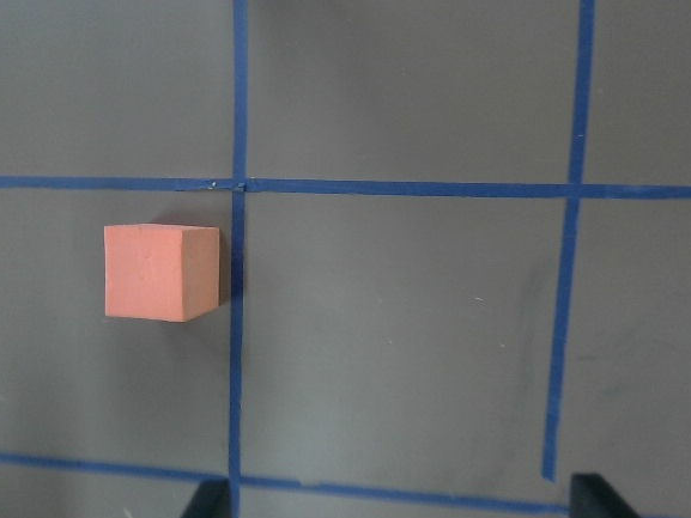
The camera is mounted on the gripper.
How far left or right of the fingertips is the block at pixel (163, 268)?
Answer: 5.5 in to the left.
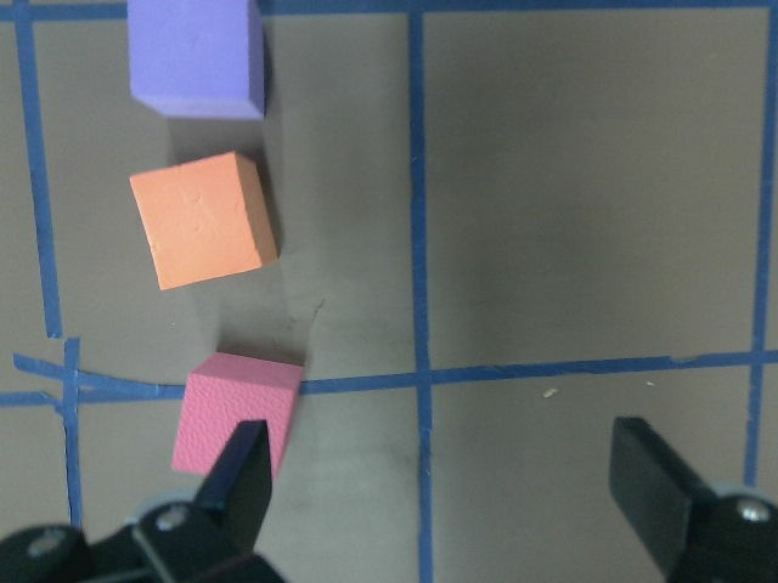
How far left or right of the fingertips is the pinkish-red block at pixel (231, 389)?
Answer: 4.3 in to the left.
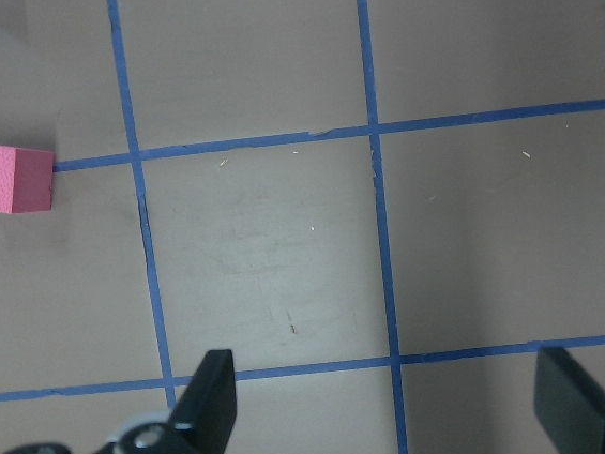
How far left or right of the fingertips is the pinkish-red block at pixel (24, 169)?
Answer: 12.5 in to the left.
